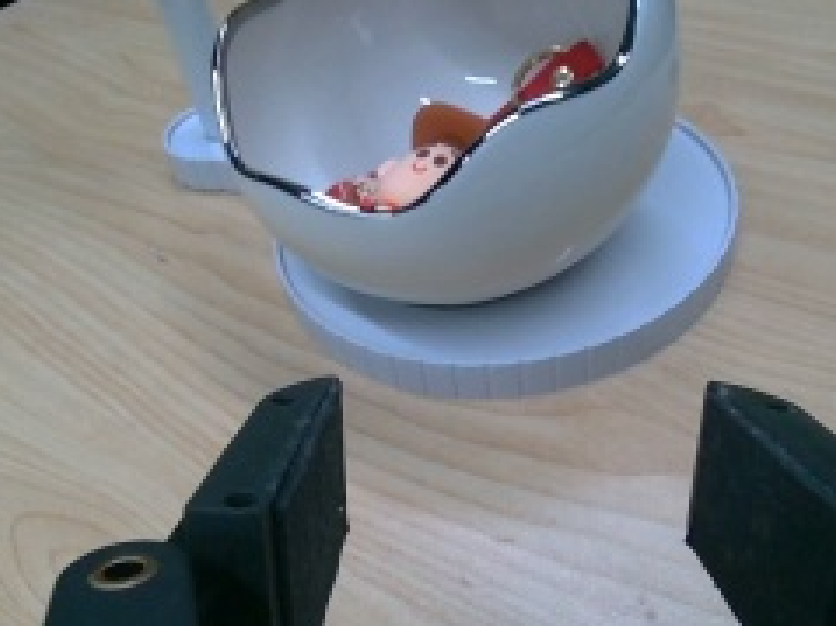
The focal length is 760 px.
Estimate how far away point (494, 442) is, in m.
0.226
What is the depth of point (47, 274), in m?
0.312
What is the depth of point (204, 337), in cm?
27.4
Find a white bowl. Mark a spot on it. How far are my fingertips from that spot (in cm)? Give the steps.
Where the fingertips would meet: pixel (517, 456), depth ≈ 11.2 cm
White bowl: pixel (330, 61), depth ≈ 26.2 cm
Ahead = object depth − fingertip depth = 26.2 − 11.2 = 15.0 cm
Right of the fingertips ≈ -5.3 cm
Down from the fingertips ≈ -12.8 cm
Total distance = √(ahead² + right² + down²) = √(15.0² + (-5.3)² + (-12.8)²) = 20.4 cm
